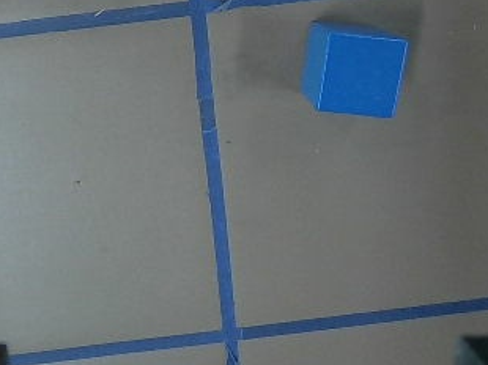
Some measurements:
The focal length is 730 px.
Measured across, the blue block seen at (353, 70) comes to 60 millimetres.
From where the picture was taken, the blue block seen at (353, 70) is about 444 millimetres away.
